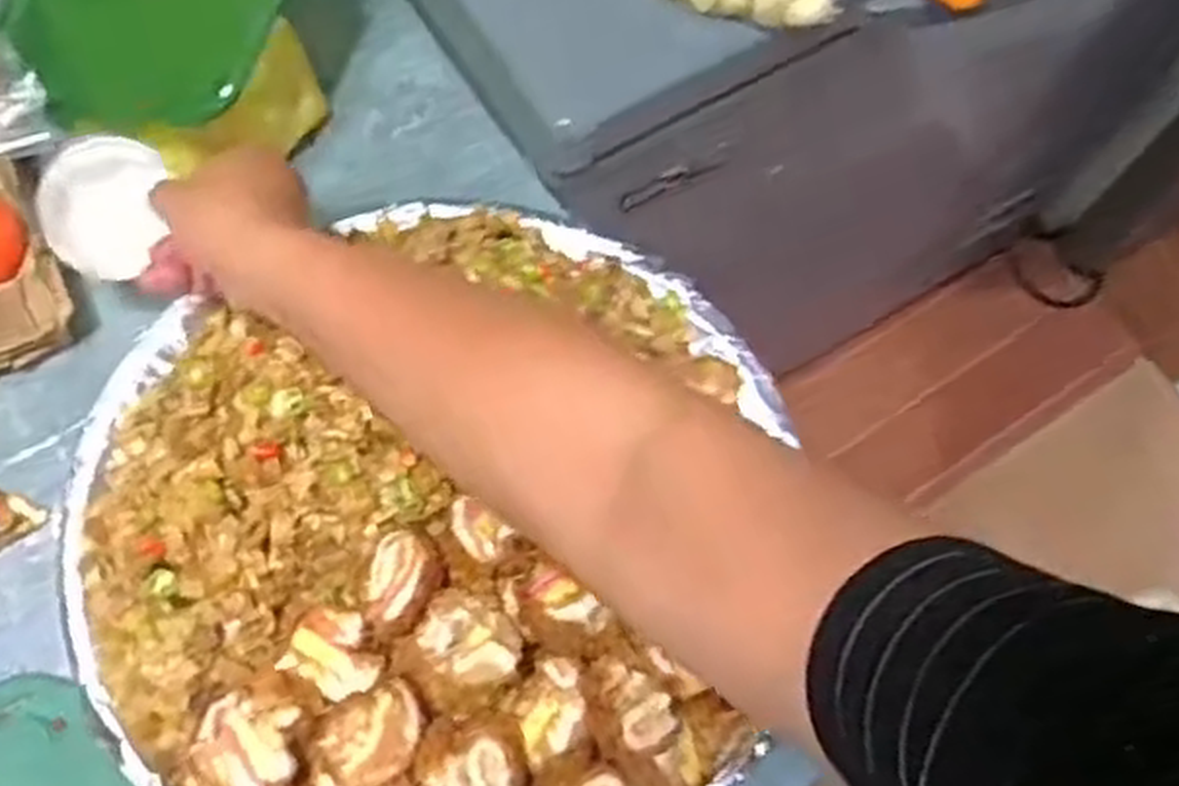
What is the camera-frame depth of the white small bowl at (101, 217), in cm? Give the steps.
Opposite edges: (101, 134), (101, 281)
Real size across the line of sight ≈ 7.4 cm
Size in the image = 281 - 134 = 147 px
Focal length ≈ 1090 px
Distance from the camera = focal length * real size / size in the image = 1090 * 7.4 / 147 = 54.9 cm
